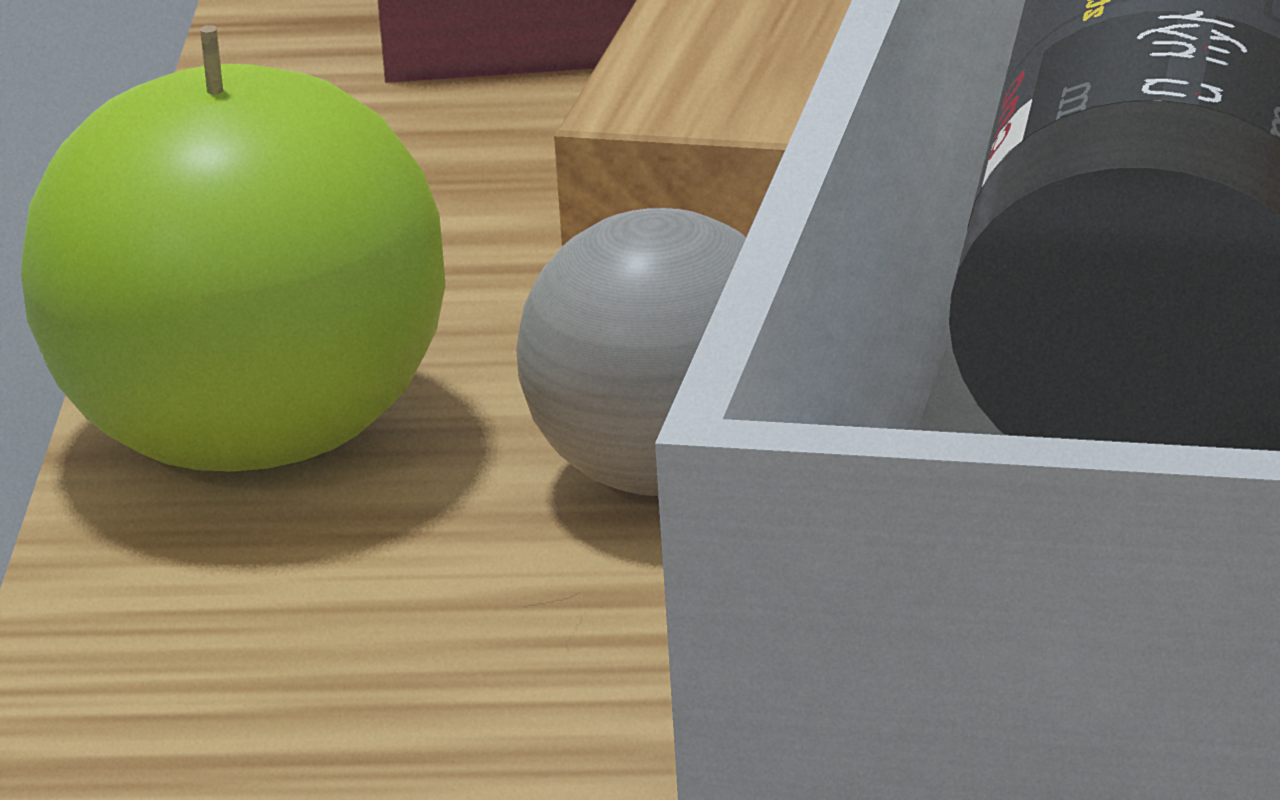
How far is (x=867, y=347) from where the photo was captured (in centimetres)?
70.9

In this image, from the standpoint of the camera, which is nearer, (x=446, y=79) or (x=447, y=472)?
(x=447, y=472)

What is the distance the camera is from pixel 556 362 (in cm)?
72.7

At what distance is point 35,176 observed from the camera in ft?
2.822

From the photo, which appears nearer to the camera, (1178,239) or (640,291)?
(1178,239)

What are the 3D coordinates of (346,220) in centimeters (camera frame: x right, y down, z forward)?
(-4.3, -2.6, 73.2)

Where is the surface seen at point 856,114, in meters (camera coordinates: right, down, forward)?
(0.030, -0.040, 0.690)

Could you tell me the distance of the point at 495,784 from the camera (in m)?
0.680

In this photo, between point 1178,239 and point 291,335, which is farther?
point 291,335

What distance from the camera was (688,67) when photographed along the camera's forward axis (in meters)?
0.816

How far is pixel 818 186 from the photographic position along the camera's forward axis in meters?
0.667

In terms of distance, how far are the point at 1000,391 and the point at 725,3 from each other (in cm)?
22.1

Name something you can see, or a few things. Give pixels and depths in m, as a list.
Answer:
- ball (620, 336): 0.722 m

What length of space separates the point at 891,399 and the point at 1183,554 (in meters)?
0.137

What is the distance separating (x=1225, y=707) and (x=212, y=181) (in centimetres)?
19.3

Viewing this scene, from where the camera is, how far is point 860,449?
0.603 m

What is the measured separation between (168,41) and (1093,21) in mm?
306

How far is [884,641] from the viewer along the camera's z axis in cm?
61.4
